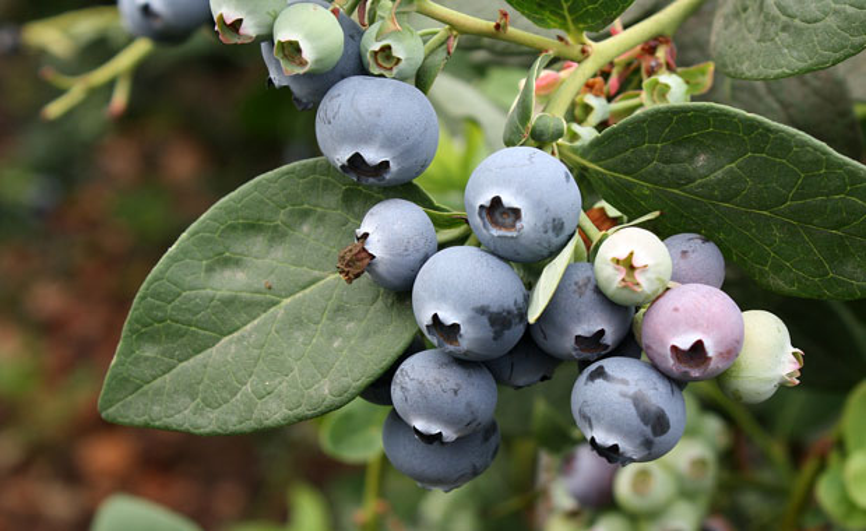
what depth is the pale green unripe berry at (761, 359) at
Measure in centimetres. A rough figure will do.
I'd estimate 17 cm.

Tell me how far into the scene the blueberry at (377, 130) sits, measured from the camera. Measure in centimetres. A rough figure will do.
Roughly 17 cm from the viewpoint.

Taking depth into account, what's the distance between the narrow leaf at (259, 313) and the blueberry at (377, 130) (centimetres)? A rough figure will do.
About 3 cm.

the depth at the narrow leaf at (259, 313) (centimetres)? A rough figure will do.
That's 19 cm.

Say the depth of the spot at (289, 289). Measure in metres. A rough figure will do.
0.18 m, roughly.

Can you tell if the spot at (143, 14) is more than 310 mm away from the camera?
no

